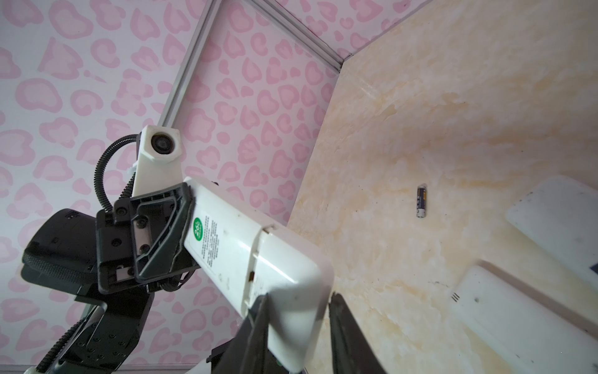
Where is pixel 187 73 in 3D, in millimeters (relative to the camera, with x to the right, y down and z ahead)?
(-280, -272, 535)

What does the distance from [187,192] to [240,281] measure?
7.2 centimetres

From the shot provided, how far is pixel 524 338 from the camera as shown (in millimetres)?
167

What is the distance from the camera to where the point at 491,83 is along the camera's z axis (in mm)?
270

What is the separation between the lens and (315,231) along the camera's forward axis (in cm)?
49.7

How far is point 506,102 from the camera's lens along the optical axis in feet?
0.82

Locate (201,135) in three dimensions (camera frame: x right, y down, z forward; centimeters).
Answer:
(-27.3, -13.7, 59.5)

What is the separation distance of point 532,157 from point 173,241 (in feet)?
1.13

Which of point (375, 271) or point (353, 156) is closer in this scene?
point (375, 271)

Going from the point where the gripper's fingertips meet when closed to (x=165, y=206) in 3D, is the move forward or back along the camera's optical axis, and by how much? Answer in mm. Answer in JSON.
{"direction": "forward", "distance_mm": 91}

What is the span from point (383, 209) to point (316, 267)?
29.3cm

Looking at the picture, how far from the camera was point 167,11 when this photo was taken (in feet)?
1.75

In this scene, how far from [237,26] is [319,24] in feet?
0.78

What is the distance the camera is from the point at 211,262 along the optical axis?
0.13 meters

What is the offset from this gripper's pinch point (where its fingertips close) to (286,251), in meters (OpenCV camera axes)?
(-0.004, -0.023, 0.003)

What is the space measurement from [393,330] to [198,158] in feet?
1.90

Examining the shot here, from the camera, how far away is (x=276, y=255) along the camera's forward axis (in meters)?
0.10

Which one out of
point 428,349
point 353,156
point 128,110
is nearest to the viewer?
point 428,349

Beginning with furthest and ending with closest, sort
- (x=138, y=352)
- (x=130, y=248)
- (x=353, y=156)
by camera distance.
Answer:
(x=138, y=352)
(x=353, y=156)
(x=130, y=248)

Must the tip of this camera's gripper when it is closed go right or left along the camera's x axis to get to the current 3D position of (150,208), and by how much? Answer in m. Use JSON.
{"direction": "left", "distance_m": 0.124}

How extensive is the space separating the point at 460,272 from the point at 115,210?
1.141 ft

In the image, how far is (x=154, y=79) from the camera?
21.15 inches

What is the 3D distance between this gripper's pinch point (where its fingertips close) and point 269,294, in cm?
1.3

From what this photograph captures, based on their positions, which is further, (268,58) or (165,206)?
(268,58)

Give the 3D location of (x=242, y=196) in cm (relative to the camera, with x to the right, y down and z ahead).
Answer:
(-17.2, 2.6, 65.9)

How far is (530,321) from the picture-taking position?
168 millimetres

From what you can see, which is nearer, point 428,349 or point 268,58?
point 428,349
